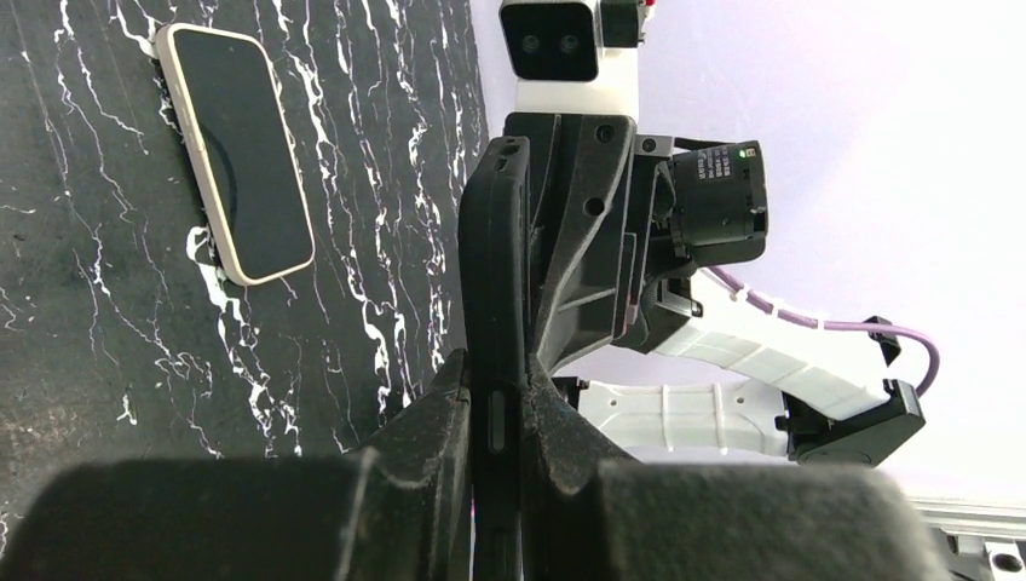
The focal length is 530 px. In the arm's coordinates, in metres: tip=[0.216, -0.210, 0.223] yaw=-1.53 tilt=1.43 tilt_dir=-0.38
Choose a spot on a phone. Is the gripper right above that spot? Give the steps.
Phone: pixel (215, 63)
Where the gripper would land: (25, 378)
Gap right in the image ≈ 0.051 m
Gap up in the image ≈ 0.189 m
Image right, in the arm's axes = (cos(yaw), sin(yaw)) = (cos(-1.53), sin(-1.53)) = (0.041, -0.999)
Image up, in the arm's axes = (-sin(yaw), cos(yaw)) = (0.999, 0.041)
Move = gap right × image right + gap up × image up = 0.051 × (0.041, -0.999) + 0.189 × (0.999, 0.041) = (0.191, -0.043) m
Target = tip + move = (0.216, -0.210) + (0.191, -0.043) = (0.407, -0.253) m
Length of the move = √(0.191² + (-0.043)²) = 0.196 m
Lined up (within 0.02 m)? 0.196 ≥ 0.02, so no
